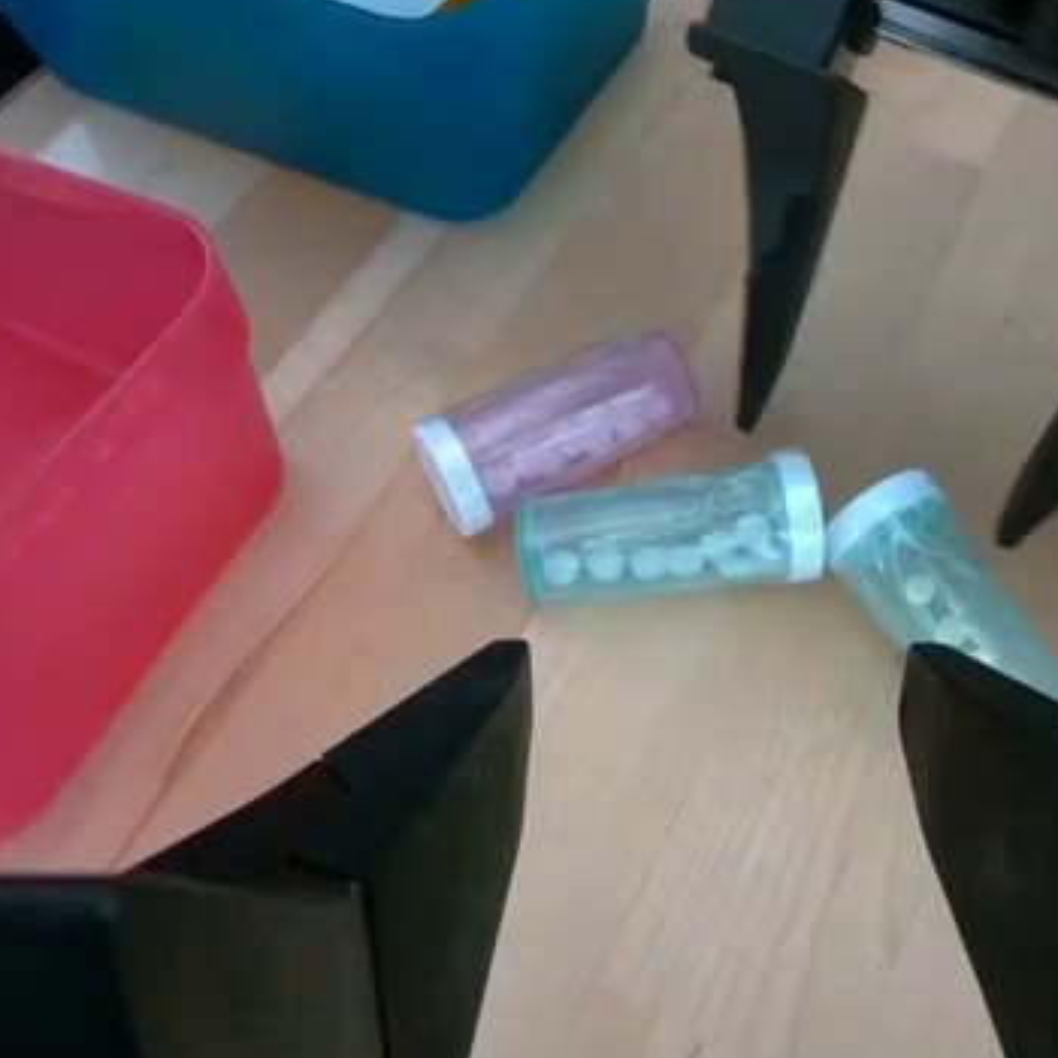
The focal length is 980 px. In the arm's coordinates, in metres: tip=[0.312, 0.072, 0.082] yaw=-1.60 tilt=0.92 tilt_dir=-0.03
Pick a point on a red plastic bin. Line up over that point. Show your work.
Red plastic bin: at (16, 581)
Where the gripper would land: (680, 895)
Offset right in the image ~ -0.112 m
Offset up in the image ~ 0.037 m
Image right, in the arm's axes = (cos(yaw), sin(yaw)) = (cos(-1.60), sin(-1.60)) = (-0.029, -1.000)
Image up, in the arm's axes = (-sin(yaw), cos(yaw)) = (1.000, -0.029)
Move = offset right * image right + offset up * image up = -0.112 * (-0.029, -1.000) + 0.037 * (1.000, -0.029) = (0.040, 0.111) m
New position = tip + move = (0.312, 0.072) + (0.040, 0.111) = (0.352, 0.183) m
Length of the move = sqrt(0.040**2 + 0.111**2) = 0.118 m
Lined up already (within 0.02 m)? 0.118 >= 0.02, so no
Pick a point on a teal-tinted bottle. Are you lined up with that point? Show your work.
Teal-tinted bottle: at (672, 533)
Where the gripper would land: (680, 895)
Offset right in the image ~ -0.001 m
Offset up in the image ~ 0.069 m
Image right, in the arm's axes = (cos(yaw), sin(yaw)) = (cos(-1.60), sin(-1.60)) = (-0.029, -1.000)
Image up, in the arm's axes = (-sin(yaw), cos(yaw)) = (1.000, -0.029)
Move = offset right * image right + offset up * image up = -0.001 * (-0.029, -1.000) + 0.069 * (1.000, -0.029) = (0.069, -0.001) m
New position = tip + move = (0.312, 0.072) + (0.069, -0.001) = (0.381, 0.071) m
Length of the move = sqrt(0.069**2 + (-0.001)**2) = 0.069 m
Lined up (within 0.02 m)? 0.069 >= 0.02, so no
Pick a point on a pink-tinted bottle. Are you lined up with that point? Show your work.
Pink-tinted bottle: at (551, 427)
Where the gripper would land: (680, 895)
Offset right in the image ~ -0.028 m
Offset up in the image ~ 0.094 m
Image right, in the arm's axes = (cos(yaw), sin(yaw)) = (cos(-1.60), sin(-1.60)) = (-0.029, -1.000)
Image up, in the arm's axes = (-sin(yaw), cos(yaw)) = (1.000, -0.029)
Move = offset right * image right + offset up * image up = -0.028 * (-0.029, -1.000) + 0.094 * (1.000, -0.029) = (0.095, 0.025) m
New position = tip + move = (0.312, 0.072) + (0.095, 0.025) = (0.407, 0.097) m
Length of the move = sqrt(0.095**2 + 0.025**2) = 0.098 m
Lined up (within 0.02 m)? 0.098 >= 0.02, so no
